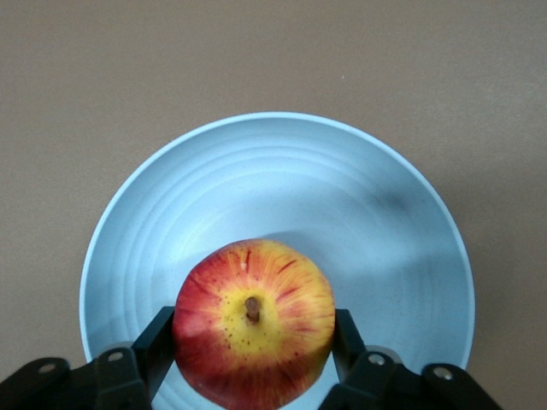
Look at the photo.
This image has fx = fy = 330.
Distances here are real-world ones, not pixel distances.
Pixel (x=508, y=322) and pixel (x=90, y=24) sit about 0.299 m from each other.
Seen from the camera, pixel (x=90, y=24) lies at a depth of 0.192 m.
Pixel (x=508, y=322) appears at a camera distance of 0.191 m.
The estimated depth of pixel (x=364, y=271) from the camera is 0.183 m.
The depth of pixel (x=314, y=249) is 0.185 m.
